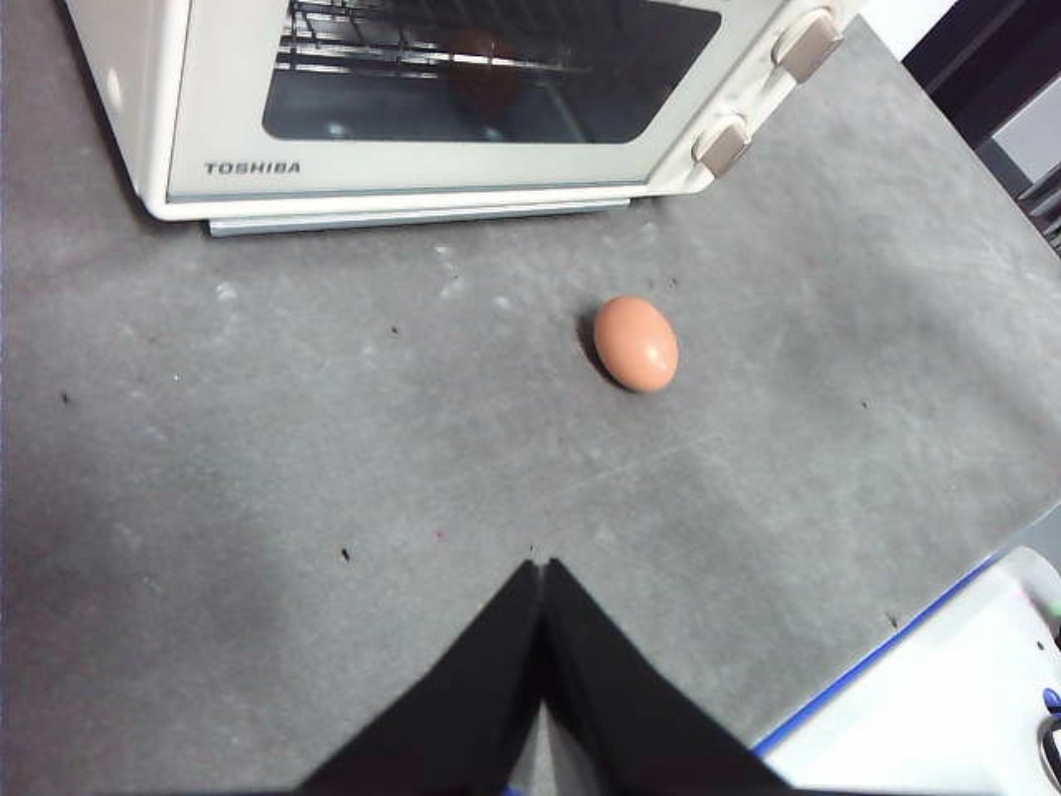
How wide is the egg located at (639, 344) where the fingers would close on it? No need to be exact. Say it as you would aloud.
five centimetres

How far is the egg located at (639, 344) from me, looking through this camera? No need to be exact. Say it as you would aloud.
forty-three centimetres

